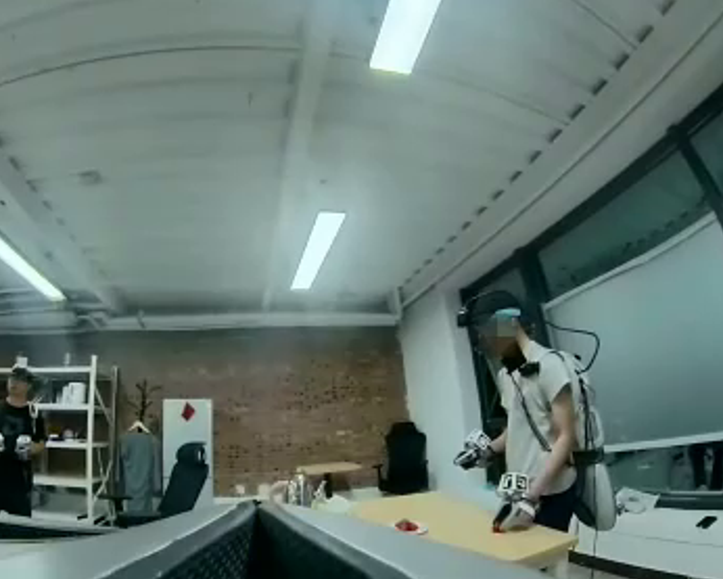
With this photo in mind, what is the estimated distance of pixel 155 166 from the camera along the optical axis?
175.2 cm

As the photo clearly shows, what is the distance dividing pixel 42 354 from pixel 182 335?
2.007m

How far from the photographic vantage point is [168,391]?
309.7 centimetres

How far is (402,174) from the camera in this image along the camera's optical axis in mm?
2400

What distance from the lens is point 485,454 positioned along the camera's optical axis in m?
1.333

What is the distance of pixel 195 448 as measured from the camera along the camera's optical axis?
1663mm

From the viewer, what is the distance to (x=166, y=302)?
347.9 centimetres

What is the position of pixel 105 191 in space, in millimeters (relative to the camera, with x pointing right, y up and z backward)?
(-1748, 804, -1769)

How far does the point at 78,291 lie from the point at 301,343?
286.3 centimetres

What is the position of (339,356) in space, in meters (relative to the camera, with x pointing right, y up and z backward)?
(-0.264, -0.857, -4.050)

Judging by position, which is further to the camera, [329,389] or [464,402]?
[329,389]

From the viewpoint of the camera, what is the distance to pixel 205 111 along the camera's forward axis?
5.090ft

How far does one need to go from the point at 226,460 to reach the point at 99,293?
7.948 ft

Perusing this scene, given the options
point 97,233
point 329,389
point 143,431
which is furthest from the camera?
point 329,389

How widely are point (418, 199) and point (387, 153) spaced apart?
0.611 m

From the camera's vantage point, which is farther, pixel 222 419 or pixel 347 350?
pixel 347 350

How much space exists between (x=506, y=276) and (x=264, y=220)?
2.395 m

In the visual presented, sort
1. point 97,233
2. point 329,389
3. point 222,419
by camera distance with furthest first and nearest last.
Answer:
point 329,389, point 222,419, point 97,233

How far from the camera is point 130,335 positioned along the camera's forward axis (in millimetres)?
3196

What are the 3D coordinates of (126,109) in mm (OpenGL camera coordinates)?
(-1183, 1066, -1342)

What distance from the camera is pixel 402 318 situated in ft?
14.383

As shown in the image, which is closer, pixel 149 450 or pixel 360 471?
pixel 149 450

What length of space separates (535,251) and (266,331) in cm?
306.8
